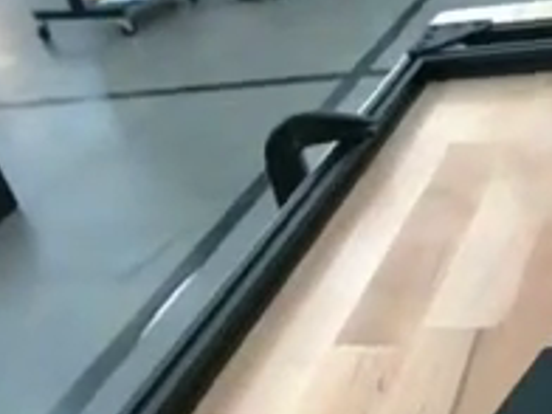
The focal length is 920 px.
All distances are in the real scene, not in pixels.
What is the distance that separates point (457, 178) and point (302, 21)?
130.55 inches

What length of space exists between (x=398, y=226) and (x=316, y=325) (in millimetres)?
96

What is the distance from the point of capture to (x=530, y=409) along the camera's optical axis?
82 mm

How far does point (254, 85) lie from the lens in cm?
331.8

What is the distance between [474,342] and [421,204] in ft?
0.491

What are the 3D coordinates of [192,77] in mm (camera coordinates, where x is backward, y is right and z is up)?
(-3579, -286, 482)

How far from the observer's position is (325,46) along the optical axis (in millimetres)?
3470

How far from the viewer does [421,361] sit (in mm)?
433

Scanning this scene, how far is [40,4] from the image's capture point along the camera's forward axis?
5100mm

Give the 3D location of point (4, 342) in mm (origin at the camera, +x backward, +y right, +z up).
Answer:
(-2310, -606, -315)

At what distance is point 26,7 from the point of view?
512.3 cm

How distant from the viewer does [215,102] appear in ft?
10.773

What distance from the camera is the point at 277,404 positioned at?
44.1cm

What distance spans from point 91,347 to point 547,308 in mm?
1830

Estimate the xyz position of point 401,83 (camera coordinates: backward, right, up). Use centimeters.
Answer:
(-71.1, 9.8, 9.7)

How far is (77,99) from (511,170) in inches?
128.53

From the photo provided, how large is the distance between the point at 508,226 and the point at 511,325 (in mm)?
93

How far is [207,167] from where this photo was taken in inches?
111.69
